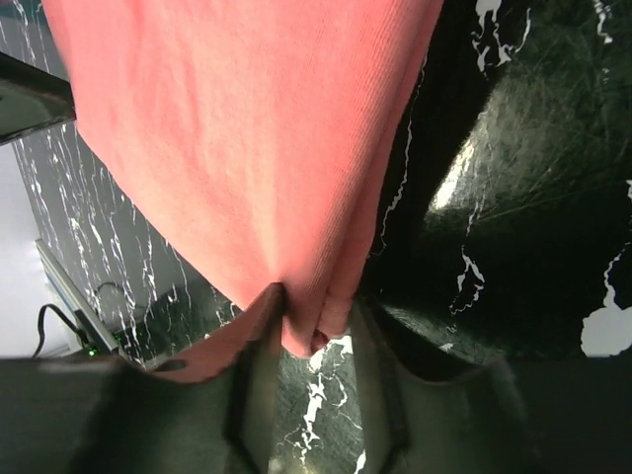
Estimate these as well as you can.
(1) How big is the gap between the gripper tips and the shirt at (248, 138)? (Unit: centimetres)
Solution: 6.4
